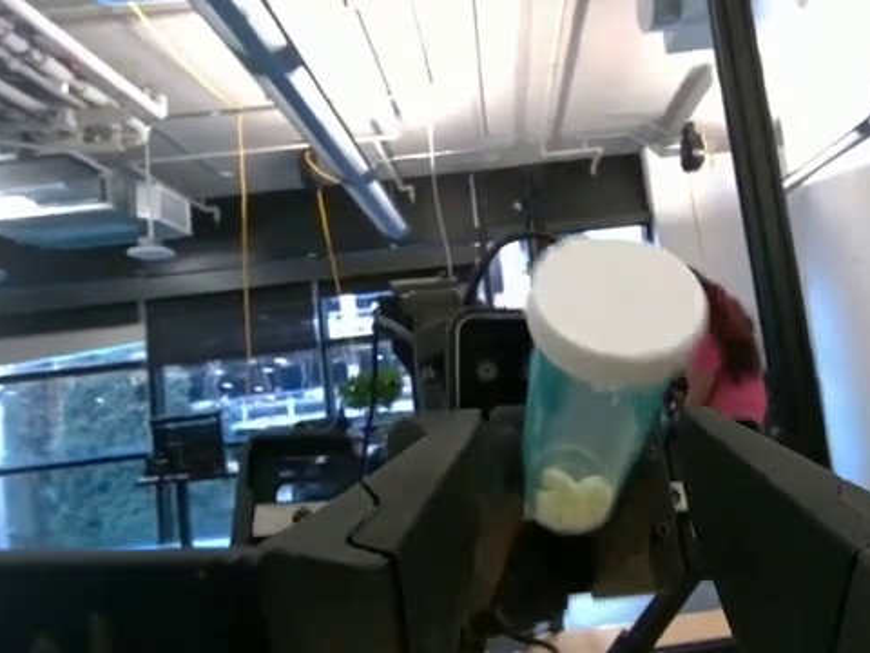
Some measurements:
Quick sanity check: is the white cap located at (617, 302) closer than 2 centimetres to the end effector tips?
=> Nope.
